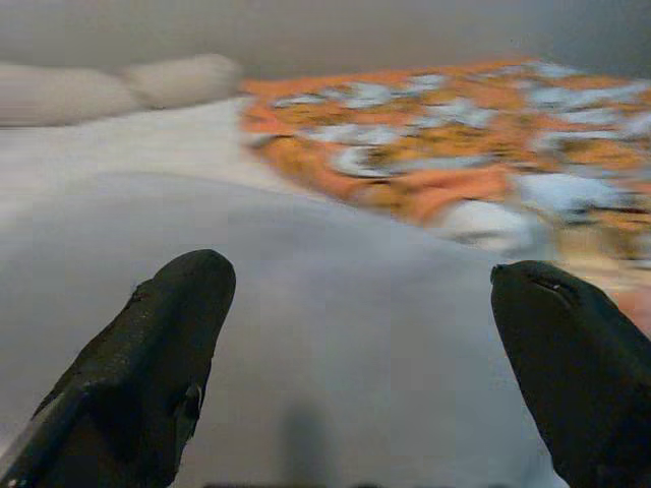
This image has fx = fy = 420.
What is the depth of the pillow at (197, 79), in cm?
97.2
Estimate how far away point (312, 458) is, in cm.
14.6
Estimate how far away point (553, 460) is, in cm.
7.6
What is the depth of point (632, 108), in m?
0.82
